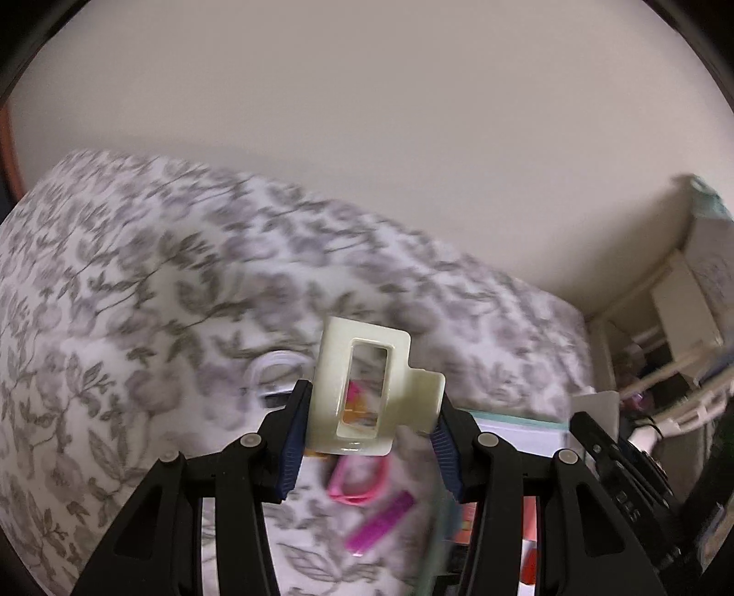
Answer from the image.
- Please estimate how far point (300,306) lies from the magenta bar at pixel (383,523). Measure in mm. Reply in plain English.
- They're about 231 mm apart.
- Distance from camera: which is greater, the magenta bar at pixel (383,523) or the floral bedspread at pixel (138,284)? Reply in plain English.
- It's the floral bedspread.
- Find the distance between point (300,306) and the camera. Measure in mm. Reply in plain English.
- Estimated at 290 mm.
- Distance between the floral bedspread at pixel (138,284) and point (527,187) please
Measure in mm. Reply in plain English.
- About 524 mm.
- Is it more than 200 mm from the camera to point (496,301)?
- Yep
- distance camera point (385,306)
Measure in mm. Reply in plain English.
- Around 322 mm.
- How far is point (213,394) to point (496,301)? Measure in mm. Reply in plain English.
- Best guess: 385 mm.
